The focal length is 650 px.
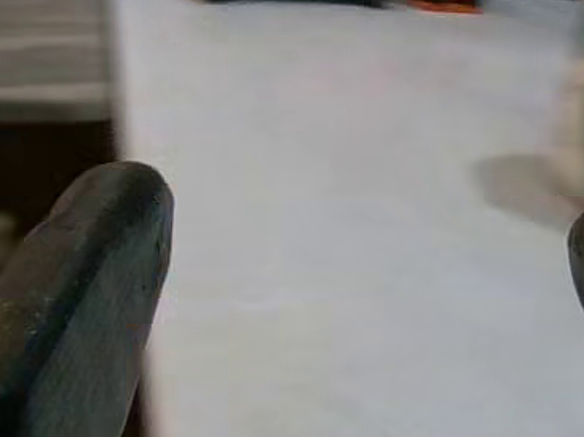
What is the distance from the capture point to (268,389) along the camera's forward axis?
0.651 ft

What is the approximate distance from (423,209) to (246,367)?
13.1cm

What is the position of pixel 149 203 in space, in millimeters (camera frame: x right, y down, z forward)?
(-20, -2, 92)

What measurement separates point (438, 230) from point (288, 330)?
97mm

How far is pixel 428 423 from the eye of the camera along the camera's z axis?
19.3 centimetres

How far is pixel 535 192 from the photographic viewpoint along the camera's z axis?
1.071ft

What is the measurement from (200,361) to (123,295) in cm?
13.0

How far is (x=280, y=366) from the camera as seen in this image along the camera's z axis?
0.680 ft

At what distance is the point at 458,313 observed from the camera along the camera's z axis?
0.780ft

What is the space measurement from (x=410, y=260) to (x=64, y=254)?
20.6cm

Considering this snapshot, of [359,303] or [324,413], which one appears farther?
[359,303]

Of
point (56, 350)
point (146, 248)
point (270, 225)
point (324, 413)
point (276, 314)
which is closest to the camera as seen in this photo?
point (56, 350)

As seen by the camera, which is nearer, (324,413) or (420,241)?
(324,413)

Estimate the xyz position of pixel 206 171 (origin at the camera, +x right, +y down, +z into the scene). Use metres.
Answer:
(-0.040, -0.022, 0.308)

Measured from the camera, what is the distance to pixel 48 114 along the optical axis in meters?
0.367

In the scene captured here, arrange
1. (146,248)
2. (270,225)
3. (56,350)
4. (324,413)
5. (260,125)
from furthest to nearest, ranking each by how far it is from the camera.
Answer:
1. (260,125)
2. (270,225)
3. (324,413)
4. (146,248)
5. (56,350)

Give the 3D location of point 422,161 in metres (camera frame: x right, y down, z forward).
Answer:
(0.069, -0.030, 0.341)

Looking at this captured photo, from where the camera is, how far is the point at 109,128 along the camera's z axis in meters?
0.380

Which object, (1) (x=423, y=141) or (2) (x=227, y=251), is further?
(1) (x=423, y=141)

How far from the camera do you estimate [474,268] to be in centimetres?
26.4

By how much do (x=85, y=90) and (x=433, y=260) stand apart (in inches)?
8.78

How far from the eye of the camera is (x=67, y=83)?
376mm

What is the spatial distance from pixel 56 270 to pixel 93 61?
0.368 m
